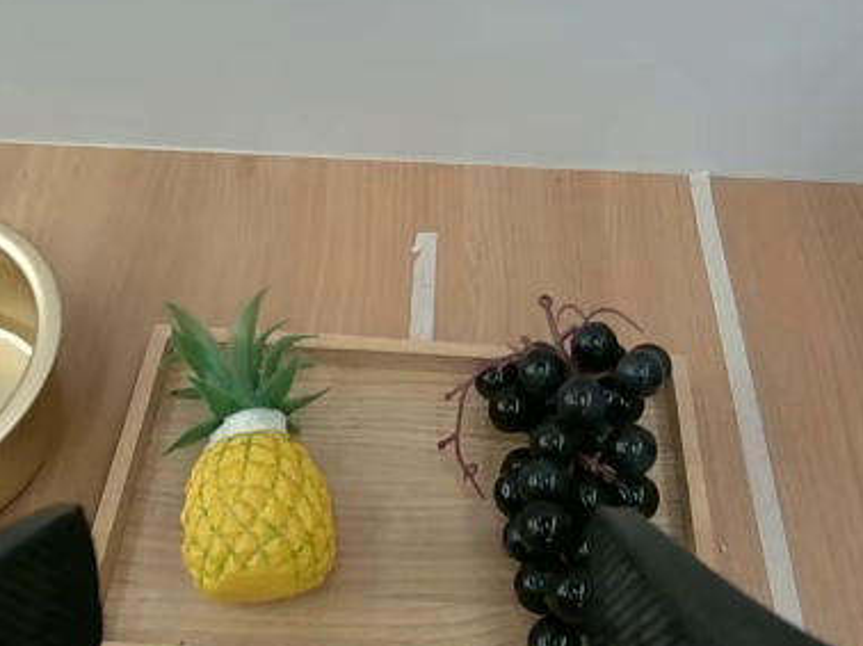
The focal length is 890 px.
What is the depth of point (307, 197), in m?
0.519
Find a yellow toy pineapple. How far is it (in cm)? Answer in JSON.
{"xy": [256, 512], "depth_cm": 32.9}
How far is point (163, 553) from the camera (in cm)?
37.7
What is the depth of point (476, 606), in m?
0.368
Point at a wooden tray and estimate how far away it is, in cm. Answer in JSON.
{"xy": [414, 615], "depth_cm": 36.5}
